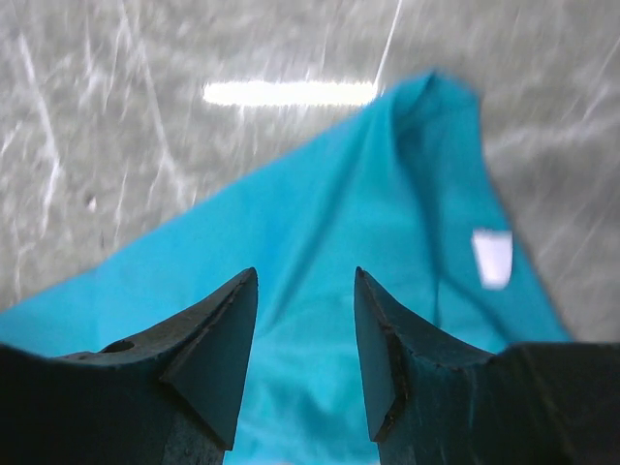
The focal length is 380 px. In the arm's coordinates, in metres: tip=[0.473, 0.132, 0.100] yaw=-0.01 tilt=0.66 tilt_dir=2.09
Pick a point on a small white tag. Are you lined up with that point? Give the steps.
Small white tag: pixel (491, 246)
Going straight down, the gripper lands at: (358, 225)
Error right in the picture ~ 0.069 m
Error up in the picture ~ -0.004 m
Picture right, in the arm's axes = (cos(yaw), sin(yaw)) = (cos(-0.01), sin(-0.01)) = (1.000, -0.010)
Picture up, in the arm's axes = (-sin(yaw), cos(yaw)) = (0.010, 1.000)
Move = error right * picture right + error up * picture up = 0.069 * (1.000, -0.010) + (-0.004) * (0.010, 1.000) = (0.069, -0.005) m
New position = tip + move = (0.473, 0.132) + (0.069, -0.005) = (0.542, 0.127) m
Distance to move = sqrt(0.069**2 + (-0.005)**2) = 0.069 m
Lined up (within 0.02 m)? 0.069 >= 0.02, so no
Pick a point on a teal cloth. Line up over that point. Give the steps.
Teal cloth: pixel (388, 194)
Going straight down, the gripper lands at: (358, 225)
Error right in the picture ~ 0.016 m
Error up in the picture ~ 0.019 m
Picture right, in the arm's axes = (cos(yaw), sin(yaw)) = (cos(-0.01), sin(-0.01)) = (1.000, -0.010)
Picture up, in the arm's axes = (-sin(yaw), cos(yaw)) = (0.010, 1.000)
Move = error right * picture right + error up * picture up = 0.016 * (1.000, -0.010) + 0.019 * (0.010, 1.000) = (0.016, 0.019) m
New position = tip + move = (0.473, 0.132) + (0.016, 0.019) = (0.489, 0.151) m
Distance to move = sqrt(0.016**2 + 0.019**2) = 0.025 m
Already lined up (within 0.02 m)? 0.025 >= 0.02, so no
